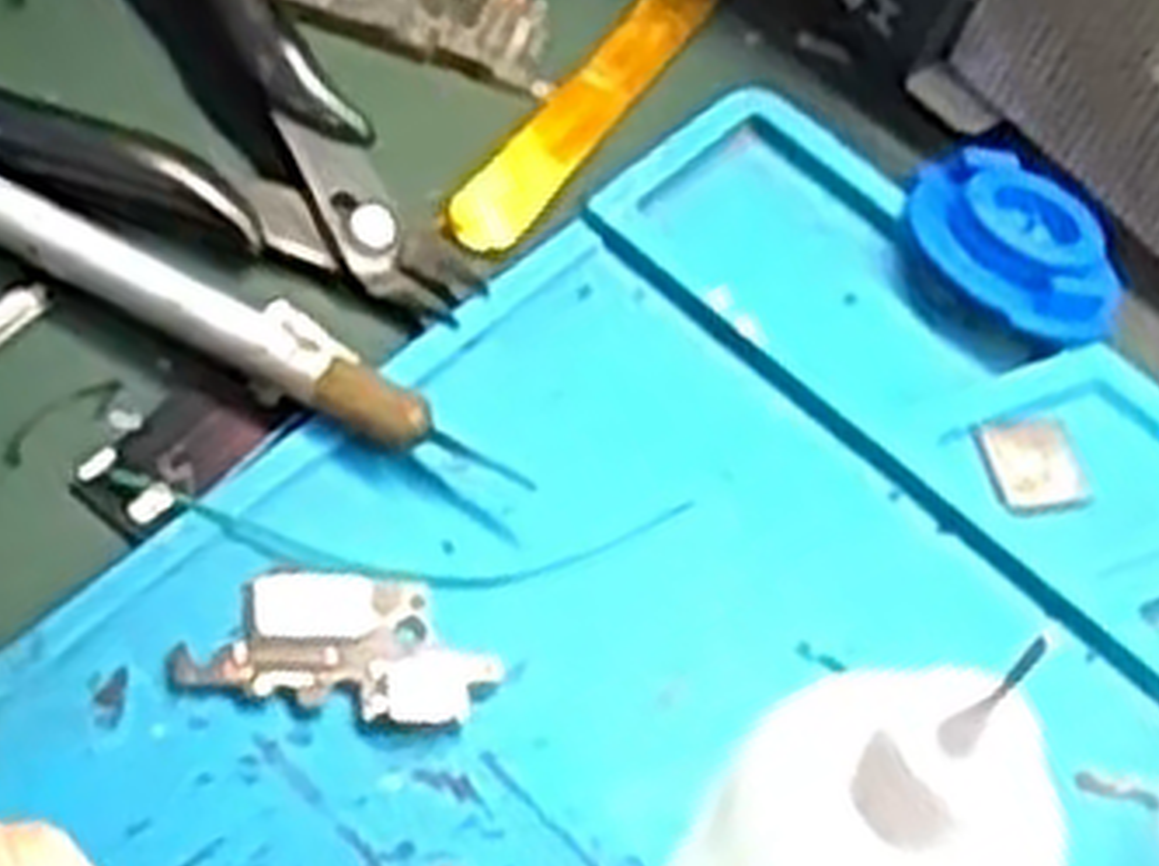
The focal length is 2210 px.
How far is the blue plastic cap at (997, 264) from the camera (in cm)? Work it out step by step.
Endpoints: (900, 251), (1111, 251)
Real span ~ 3.2 cm
Span in pixels = 1111 - 900 = 211 px
Distance from the camera = focal length * real span / span in pixels = 2210 * 3.2 / 211 = 33.5 cm
